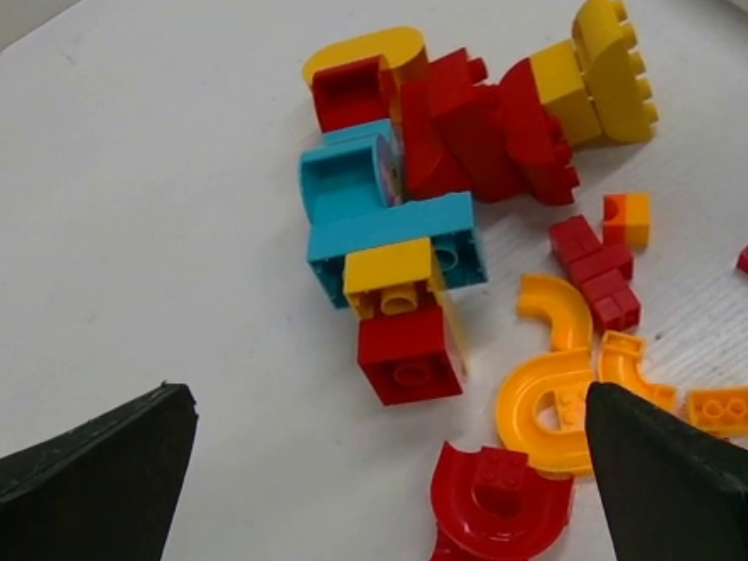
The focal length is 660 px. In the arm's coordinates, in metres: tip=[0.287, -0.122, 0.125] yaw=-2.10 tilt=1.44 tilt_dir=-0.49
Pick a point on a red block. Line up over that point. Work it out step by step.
Red block: pixel (407, 354)
Where the gripper would land: (469, 509)
Offset right in the picture ≈ -0.013 m
Offset up in the picture ≈ 0.046 m
Picture right, in the arm's axes = (cos(yaw), sin(yaw)) = (cos(-2.10), sin(-2.10)) = (-0.505, -0.863)
Picture up, in the arm's axes = (-sin(yaw), cos(yaw)) = (0.863, -0.505)
Move = offset right × picture right + offset up × picture up = -0.013 × (-0.505, -0.863) + 0.046 × (0.863, -0.505) = (0.046, -0.012) m
Goal = tip + move = (0.287, -0.122) + (0.046, -0.012) = (0.333, -0.134) m
Length of the move = √(0.046² + (-0.012)²) = 0.048 m
Lined up to begin with (within 0.02 m)? 0.048 ≥ 0.02, so no
